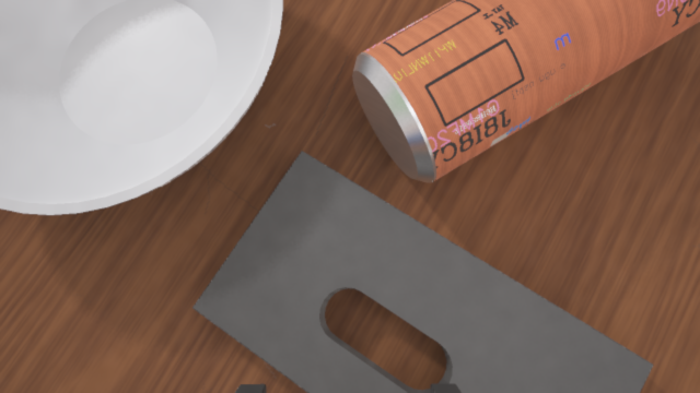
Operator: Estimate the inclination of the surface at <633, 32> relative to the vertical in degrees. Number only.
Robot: 36
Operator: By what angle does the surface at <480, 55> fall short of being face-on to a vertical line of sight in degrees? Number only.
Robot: 11
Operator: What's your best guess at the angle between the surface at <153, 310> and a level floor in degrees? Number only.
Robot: 0
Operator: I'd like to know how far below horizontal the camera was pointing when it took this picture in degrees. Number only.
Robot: 76
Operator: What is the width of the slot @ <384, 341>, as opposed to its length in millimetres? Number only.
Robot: 20
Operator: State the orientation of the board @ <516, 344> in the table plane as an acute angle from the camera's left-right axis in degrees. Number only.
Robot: 33
